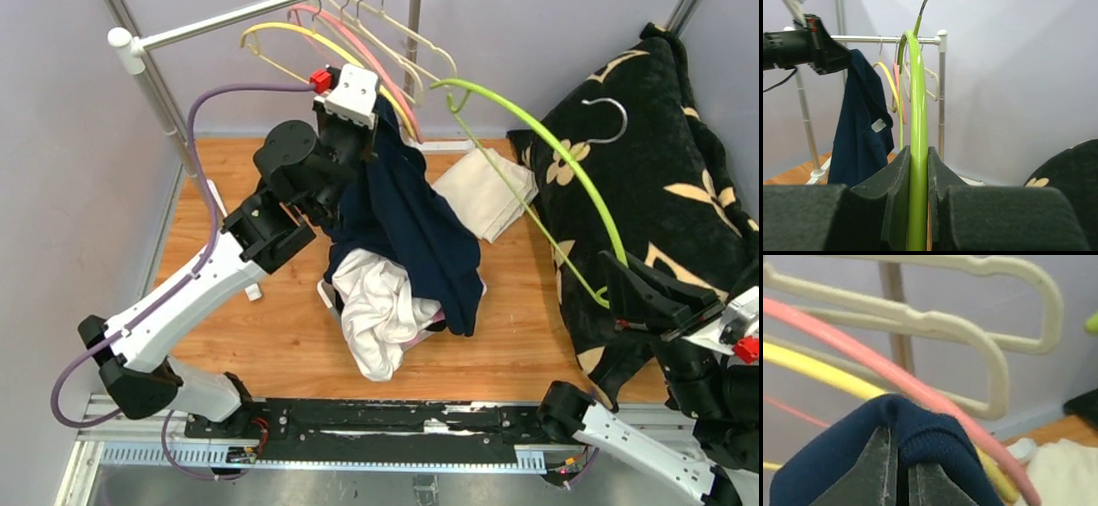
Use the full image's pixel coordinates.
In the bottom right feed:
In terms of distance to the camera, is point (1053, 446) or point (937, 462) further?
point (1053, 446)

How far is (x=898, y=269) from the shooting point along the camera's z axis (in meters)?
0.427

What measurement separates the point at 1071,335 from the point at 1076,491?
24.1 cm

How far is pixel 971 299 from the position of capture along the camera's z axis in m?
0.663

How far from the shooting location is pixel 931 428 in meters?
0.123

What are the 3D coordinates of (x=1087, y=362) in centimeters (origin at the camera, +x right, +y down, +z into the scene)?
(26.0, -3.1, 81.5)

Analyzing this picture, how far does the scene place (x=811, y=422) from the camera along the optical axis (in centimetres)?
68.2

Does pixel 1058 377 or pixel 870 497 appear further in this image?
pixel 1058 377

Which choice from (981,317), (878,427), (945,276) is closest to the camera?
(878,427)

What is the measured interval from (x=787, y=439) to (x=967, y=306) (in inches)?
12.50

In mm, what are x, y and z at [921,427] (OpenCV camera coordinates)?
(-2, 12, 123)

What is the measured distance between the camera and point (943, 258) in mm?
314

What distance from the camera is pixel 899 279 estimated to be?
43.7 cm

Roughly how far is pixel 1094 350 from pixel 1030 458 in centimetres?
21.4

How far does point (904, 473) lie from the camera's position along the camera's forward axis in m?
0.107

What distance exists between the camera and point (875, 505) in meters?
0.086

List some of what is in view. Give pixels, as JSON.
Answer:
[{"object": "pink hanger", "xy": [813, 322]}]

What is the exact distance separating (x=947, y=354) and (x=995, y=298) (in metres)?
0.103
